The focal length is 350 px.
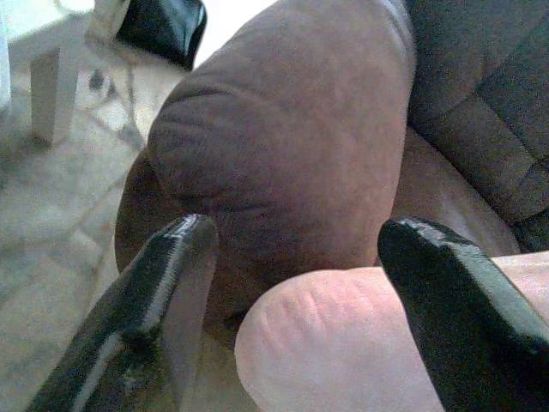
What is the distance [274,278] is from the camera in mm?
280

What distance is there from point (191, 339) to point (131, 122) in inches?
35.02

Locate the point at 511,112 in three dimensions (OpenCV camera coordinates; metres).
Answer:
(0.462, -0.176, 0.669)

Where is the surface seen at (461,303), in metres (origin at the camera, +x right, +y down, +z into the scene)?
(0.035, 0.019, 0.065)

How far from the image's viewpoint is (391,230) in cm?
9.7

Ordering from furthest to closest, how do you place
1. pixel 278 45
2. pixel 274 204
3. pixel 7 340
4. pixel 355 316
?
pixel 7 340 > pixel 278 45 > pixel 274 204 > pixel 355 316

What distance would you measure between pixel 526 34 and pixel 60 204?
0.943 m

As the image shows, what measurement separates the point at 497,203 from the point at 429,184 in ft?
1.053

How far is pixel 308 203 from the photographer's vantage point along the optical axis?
26.4cm

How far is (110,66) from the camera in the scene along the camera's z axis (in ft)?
2.893

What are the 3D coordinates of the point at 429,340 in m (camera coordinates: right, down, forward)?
(0.035, 0.032, 0.078)

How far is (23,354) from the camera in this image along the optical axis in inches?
23.49

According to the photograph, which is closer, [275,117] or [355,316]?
[355,316]

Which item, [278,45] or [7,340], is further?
[7,340]

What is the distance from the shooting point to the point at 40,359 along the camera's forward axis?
607 mm

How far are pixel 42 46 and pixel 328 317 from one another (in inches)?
20.57

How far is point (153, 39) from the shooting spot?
88.4 cm

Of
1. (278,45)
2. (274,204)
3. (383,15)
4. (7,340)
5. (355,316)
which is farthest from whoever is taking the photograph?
(7,340)

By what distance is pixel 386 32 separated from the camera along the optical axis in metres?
0.478

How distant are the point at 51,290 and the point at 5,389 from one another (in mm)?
166

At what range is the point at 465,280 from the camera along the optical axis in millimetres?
66

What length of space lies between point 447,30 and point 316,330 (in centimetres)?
60.1
